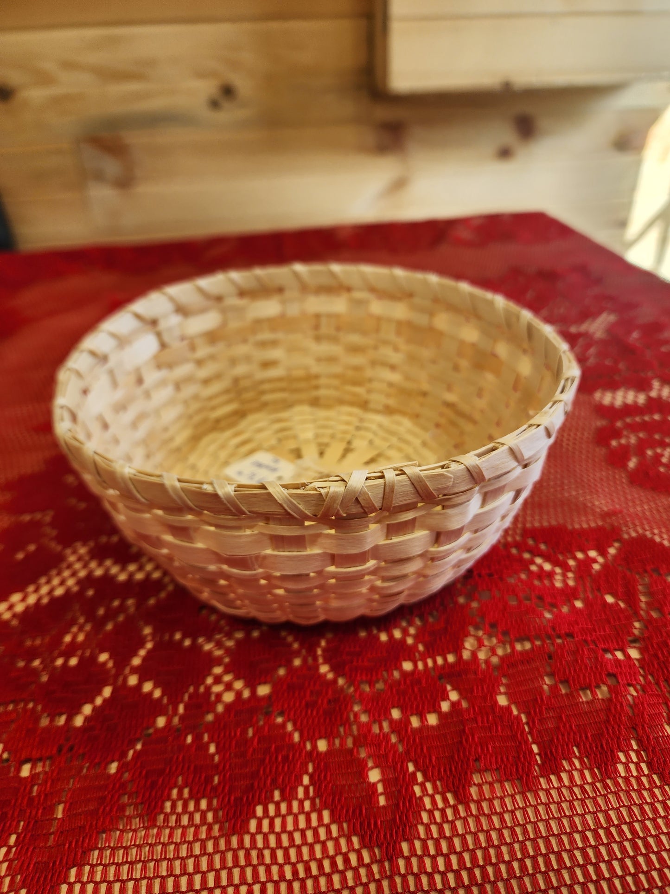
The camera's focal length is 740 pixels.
<question>Tell me the distance from the viewpoint to the white price tag at pixel (261,468). Tell me briefly.</question>
<answer>The distance between the lens and the white price tag at pixel (261,468) is 34.6 cm.</answer>
<question>which one is more distant pixel (365,354) or pixel (510,347)
Tell me briefly.</question>
<answer>Of pixel (365,354) and pixel (510,347), the camera is farther from pixel (365,354).</answer>
<question>What's the depth of pixel (245,542) in this frame? Tell me briefly.</question>
<answer>The depth of pixel (245,542) is 22.3 cm.</answer>
<question>The white price tag at pixel (261,468) to pixel (510,347), how far? Tell me briefly.</question>
<answer>The straight-line distance between the white price tag at pixel (261,468) and pixel (510,347) is 12.6 cm.</answer>
<question>distance from pixel (365,354) to pixel (245,542)? Tell me briefly.</question>
<answer>A straight line from pixel (365,354) to pixel (245,542) would be 19.6 cm long.</answer>
<question>Work out how far pixel (571,702) is from the camera's viewpoint. Tell me briefly.</question>
<answer>From where the picture was taken, pixel (571,702) is about 24.7 cm away.</answer>
